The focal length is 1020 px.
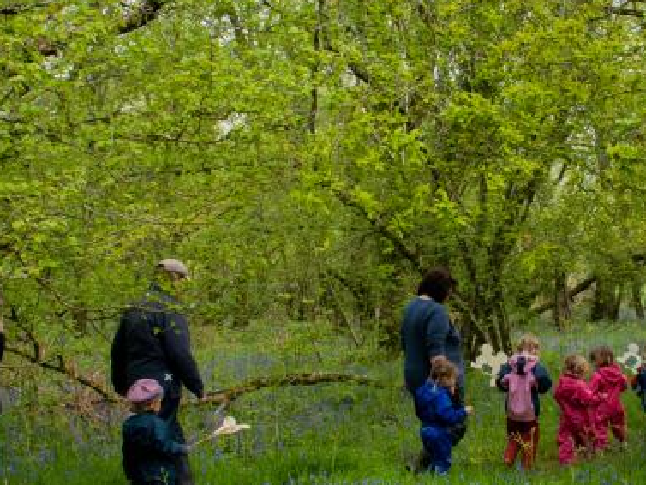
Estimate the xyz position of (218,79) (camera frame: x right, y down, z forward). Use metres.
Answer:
(-0.84, -1.32, 8.35)

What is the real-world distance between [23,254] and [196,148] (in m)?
2.74

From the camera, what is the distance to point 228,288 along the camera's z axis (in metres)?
9.95

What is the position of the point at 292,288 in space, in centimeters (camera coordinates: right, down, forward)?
(-42, 65, 1439)

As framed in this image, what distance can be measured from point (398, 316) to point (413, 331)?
16.0 ft

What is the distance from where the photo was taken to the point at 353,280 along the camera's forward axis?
13625mm

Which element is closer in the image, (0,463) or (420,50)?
(0,463)

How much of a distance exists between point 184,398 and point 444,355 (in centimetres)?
463

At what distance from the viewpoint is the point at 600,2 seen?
11.5m

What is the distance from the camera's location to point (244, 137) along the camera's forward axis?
8932 millimetres

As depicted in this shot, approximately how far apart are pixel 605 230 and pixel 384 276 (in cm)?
309

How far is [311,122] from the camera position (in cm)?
1076

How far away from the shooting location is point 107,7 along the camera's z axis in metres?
8.59

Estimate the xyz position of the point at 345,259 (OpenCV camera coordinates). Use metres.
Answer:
(0.31, 0.23, 13.81)

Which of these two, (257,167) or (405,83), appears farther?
(405,83)

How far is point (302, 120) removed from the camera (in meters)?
9.91

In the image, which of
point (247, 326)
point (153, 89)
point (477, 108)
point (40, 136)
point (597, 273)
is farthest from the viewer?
point (597, 273)

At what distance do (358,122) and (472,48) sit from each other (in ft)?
8.87

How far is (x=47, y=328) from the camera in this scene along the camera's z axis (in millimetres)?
8897

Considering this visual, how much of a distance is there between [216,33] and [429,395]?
5.04 metres

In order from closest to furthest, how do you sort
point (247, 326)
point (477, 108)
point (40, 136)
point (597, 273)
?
1. point (40, 136)
2. point (477, 108)
3. point (247, 326)
4. point (597, 273)

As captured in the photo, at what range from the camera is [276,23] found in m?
10.7
